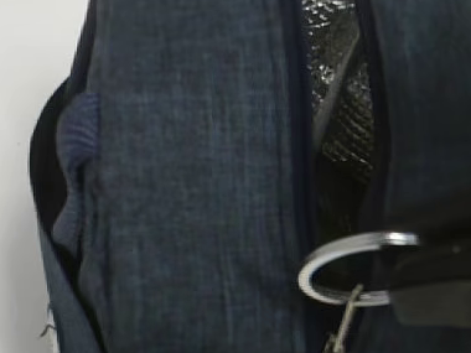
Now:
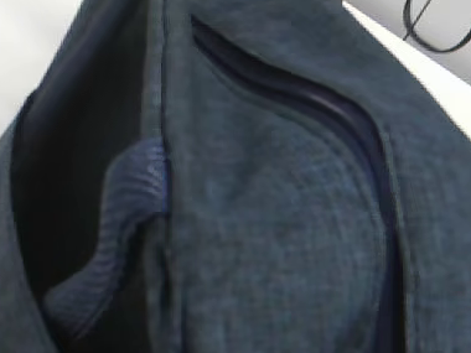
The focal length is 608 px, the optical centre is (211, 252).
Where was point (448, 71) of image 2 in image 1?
out of view
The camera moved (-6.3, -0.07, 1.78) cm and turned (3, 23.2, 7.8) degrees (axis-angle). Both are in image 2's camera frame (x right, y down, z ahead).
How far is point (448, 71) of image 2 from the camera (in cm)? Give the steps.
In image 1: out of view, so can't triangulate
Depth ≈ 66.9 cm
